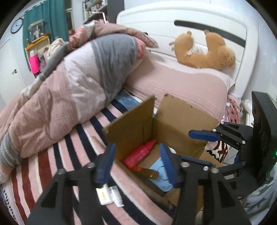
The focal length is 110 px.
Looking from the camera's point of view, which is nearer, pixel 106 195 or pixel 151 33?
pixel 106 195

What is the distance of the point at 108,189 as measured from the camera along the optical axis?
229 millimetres

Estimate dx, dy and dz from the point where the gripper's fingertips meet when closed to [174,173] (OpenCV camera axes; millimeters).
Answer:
(27, 8, -62)

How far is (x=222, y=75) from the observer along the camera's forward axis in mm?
390

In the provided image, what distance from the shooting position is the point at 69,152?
313 mm

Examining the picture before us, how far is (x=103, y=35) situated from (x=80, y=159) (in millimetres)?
592

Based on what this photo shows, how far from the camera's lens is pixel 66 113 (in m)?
0.32

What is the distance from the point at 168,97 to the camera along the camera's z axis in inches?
9.71

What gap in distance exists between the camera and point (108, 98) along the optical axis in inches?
17.60

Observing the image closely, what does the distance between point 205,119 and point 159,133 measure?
0.435ft

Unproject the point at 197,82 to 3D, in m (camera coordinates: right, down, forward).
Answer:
(0.264, -0.158, 0.406)

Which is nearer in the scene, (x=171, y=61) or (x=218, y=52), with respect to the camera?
(x=218, y=52)

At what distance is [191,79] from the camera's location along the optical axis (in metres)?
0.43

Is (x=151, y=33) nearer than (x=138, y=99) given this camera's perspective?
No

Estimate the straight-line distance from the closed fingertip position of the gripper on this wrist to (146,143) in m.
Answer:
0.18

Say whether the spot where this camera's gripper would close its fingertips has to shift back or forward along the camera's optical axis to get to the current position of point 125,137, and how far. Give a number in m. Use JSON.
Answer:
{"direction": "forward", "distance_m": 0.092}

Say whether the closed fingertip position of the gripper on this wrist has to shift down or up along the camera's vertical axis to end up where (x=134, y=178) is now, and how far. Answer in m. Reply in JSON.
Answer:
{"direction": "down", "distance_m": 0.130}

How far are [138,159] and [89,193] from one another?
238 mm

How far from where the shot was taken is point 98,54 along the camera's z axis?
1.112 ft

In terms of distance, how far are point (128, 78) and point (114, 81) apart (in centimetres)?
11.3

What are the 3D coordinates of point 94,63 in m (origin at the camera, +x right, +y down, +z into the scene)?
(-0.165, -0.203, 0.341)

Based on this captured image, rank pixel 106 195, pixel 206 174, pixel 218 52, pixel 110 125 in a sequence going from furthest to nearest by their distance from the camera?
pixel 218 52 → pixel 106 195 → pixel 110 125 → pixel 206 174

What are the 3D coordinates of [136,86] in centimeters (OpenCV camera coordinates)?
(-0.7, -14.7, 49.4)

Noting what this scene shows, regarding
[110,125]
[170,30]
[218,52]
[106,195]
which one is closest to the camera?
[110,125]

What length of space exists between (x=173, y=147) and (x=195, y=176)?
0.748 feet

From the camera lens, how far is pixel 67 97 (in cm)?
30.7

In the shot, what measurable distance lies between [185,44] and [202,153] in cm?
65.4
